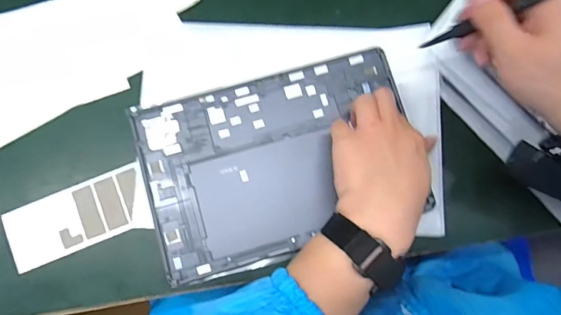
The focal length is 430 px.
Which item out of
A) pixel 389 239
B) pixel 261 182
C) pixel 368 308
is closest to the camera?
pixel 389 239

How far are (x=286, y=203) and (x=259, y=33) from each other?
174 mm

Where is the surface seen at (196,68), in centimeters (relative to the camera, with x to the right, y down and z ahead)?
(-8.4, -8.8, 42.8)

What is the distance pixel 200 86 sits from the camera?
0.425m

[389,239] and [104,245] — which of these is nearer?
[389,239]

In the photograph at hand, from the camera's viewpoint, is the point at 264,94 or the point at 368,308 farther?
the point at 264,94

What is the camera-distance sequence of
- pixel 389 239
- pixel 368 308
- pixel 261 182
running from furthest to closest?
pixel 261 182
pixel 368 308
pixel 389 239

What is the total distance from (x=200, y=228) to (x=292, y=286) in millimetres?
127

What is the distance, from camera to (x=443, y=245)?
0.401m

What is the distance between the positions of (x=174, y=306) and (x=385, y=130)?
0.381 meters

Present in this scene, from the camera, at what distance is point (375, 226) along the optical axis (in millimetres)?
307

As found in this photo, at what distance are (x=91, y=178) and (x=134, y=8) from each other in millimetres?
177

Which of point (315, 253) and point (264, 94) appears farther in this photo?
point (264, 94)

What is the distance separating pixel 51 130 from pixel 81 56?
7.8 centimetres

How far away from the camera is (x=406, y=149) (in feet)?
1.120

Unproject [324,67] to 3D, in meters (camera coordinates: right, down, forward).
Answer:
(0.044, -0.090, 0.431)

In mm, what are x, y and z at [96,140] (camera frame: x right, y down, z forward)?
(-181, -16, 422)

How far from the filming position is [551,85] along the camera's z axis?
301mm

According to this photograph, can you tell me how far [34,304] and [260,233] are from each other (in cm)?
21.1

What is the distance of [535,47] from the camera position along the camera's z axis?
298 mm

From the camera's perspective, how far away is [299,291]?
30.4cm

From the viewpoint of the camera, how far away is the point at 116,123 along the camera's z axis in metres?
0.423

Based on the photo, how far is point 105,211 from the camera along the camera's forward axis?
15.98 inches
